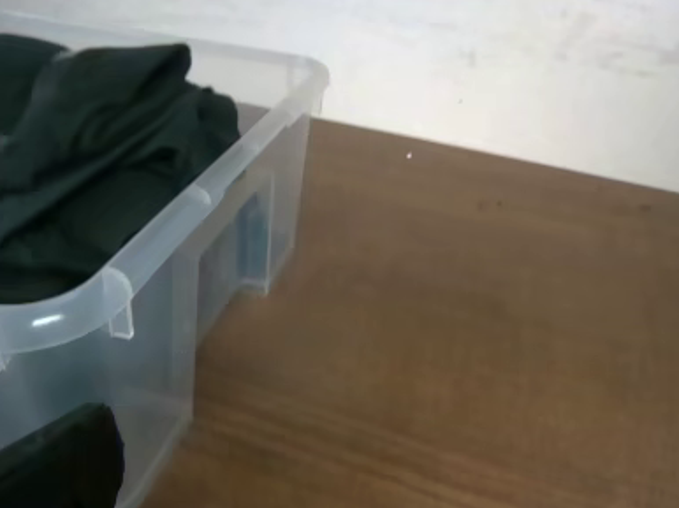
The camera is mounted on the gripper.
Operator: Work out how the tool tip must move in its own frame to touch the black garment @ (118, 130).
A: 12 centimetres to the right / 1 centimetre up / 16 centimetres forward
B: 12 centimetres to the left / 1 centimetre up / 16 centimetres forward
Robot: B
